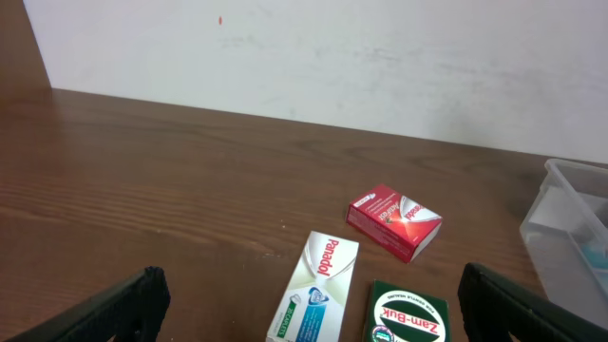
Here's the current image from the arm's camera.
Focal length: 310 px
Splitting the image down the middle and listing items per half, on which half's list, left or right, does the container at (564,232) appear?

right

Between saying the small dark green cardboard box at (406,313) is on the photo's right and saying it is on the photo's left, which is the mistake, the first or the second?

the second

